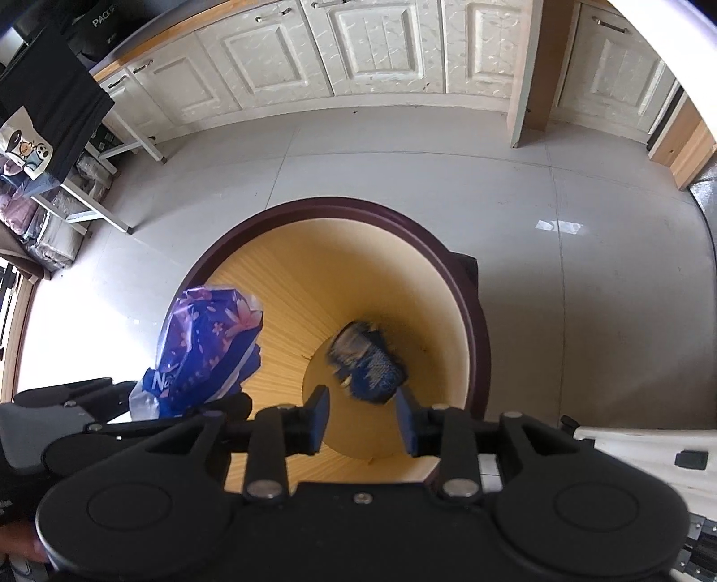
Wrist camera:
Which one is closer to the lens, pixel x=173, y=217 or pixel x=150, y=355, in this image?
pixel x=150, y=355
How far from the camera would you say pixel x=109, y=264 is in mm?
about 984 millimeters
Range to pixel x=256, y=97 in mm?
about 907 millimeters
